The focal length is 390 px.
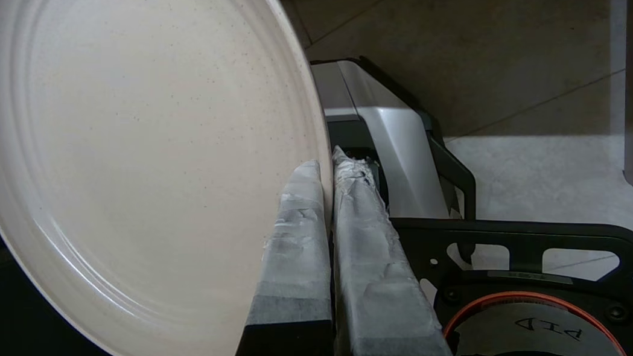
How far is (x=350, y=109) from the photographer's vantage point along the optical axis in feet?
2.282

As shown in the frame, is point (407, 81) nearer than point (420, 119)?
No

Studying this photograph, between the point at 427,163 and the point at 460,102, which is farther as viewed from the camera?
the point at 460,102

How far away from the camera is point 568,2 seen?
72.2 centimetres

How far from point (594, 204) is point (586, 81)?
0.804 ft

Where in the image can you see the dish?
(137, 171)

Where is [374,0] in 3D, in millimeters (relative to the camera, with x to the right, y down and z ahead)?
(125, -385, 853)

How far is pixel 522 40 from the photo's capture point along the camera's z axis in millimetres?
768

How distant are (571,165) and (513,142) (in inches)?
4.48

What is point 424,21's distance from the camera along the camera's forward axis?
827 millimetres

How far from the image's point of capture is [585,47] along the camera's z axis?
2.401 feet

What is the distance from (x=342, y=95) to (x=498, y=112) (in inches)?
13.84

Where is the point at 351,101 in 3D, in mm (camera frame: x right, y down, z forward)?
(61, -135, 692)

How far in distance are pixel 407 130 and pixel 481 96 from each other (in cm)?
25.8

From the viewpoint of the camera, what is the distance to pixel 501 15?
769 mm

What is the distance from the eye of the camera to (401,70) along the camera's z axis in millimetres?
872

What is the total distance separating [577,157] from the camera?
0.784 metres
